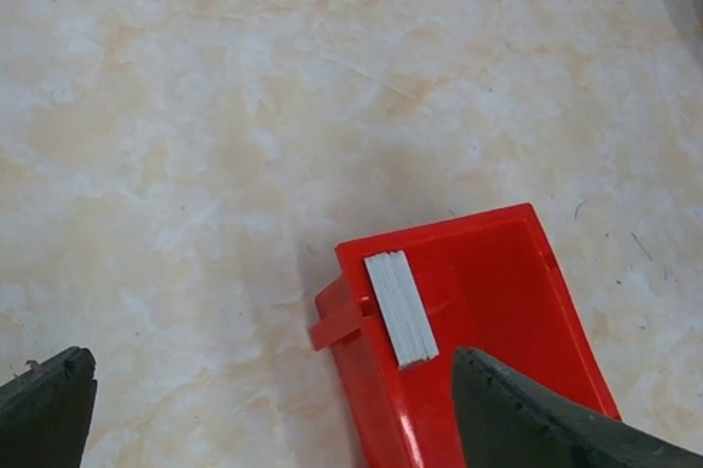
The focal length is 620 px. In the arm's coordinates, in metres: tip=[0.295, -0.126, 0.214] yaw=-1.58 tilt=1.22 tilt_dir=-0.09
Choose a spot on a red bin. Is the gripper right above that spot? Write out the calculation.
Red bin: pixel (481, 258)
Spot straight below the gripper: (187, 442)
Offset right in the picture ≈ 0.162 m
Offset up in the picture ≈ 0.104 m
Picture right, in the arm's axes = (cos(yaw), sin(yaw)) = (cos(-1.58), sin(-1.58)) = (-0.009, -1.000)
Picture up, in the arm's axes = (-sin(yaw), cos(yaw)) = (1.000, -0.009)
Move = offset right · picture right + offset up · picture up = 0.162 · (-0.009, -1.000) + 0.104 · (1.000, -0.009) = (0.103, -0.163) m
Goal = tip + move = (0.295, -0.126) + (0.103, -0.163) = (0.398, -0.289) m
Length of the move = √(0.103² + (-0.163)²) = 0.193 m
Lined up (within 0.02 m)? 0.193 ≥ 0.02, so no
